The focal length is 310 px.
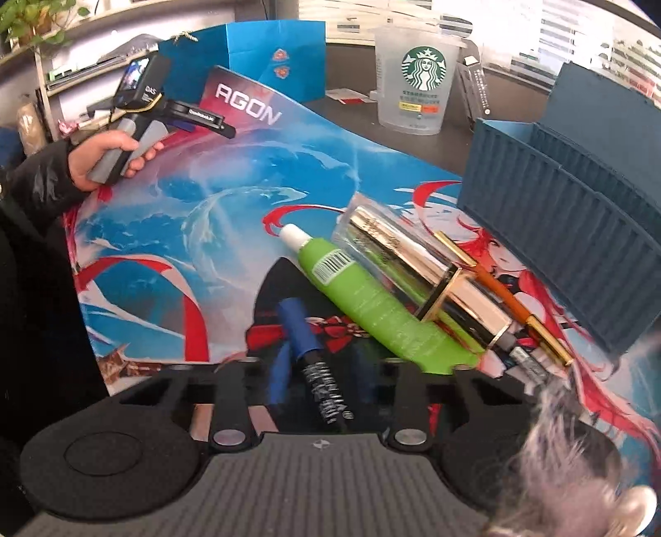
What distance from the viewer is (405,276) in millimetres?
172

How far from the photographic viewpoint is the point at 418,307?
0.165 m

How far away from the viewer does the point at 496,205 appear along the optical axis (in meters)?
0.232

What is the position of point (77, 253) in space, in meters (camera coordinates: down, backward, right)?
(-0.022, -0.238, -0.242)

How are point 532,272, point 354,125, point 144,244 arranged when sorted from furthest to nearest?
point 354,125 → point 144,244 → point 532,272

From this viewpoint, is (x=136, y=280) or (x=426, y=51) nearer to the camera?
(x=136, y=280)

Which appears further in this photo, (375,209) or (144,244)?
(144,244)

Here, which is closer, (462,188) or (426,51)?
(462,188)

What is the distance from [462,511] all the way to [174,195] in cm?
34.6

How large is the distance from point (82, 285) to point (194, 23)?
1143 millimetres

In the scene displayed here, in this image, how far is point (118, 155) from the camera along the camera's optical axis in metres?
0.317

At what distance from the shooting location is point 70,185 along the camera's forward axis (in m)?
0.286

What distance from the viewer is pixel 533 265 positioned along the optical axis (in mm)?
212

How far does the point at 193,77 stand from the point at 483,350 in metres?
0.618

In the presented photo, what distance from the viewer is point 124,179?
34.5cm

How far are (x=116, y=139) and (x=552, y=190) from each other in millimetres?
453

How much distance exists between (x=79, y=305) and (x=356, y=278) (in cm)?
21.6

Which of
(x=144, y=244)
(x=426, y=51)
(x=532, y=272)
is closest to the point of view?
(x=532, y=272)

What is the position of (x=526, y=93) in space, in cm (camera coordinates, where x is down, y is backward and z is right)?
(-31.0, -37.1, 35.3)

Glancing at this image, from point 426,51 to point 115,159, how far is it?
44.7cm

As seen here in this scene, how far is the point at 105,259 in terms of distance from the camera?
230mm

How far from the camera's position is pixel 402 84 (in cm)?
38.7

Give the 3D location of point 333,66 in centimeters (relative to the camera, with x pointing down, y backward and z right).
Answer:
(-55.3, -68.3, 3.7)
